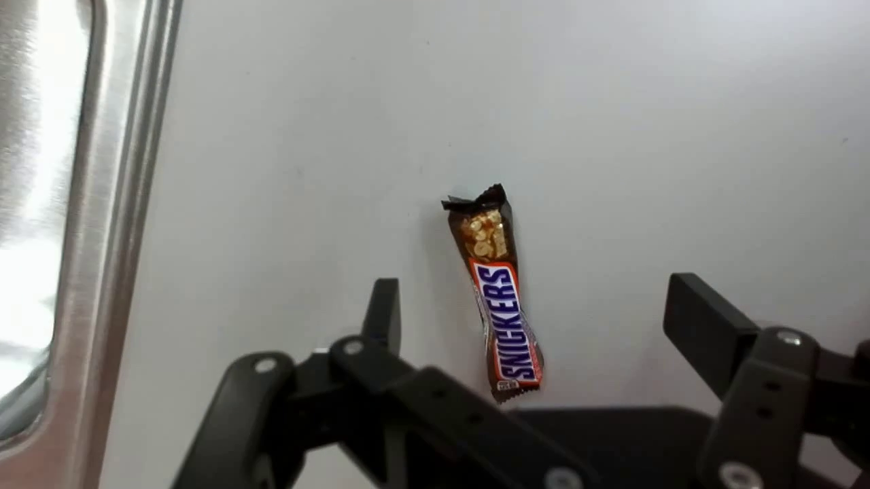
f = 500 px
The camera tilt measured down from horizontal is 70 degrees.
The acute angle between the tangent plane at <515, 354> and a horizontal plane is 11 degrees.
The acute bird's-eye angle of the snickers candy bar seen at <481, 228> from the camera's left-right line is 76 degrees.
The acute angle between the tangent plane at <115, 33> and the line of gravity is 86 degrees.
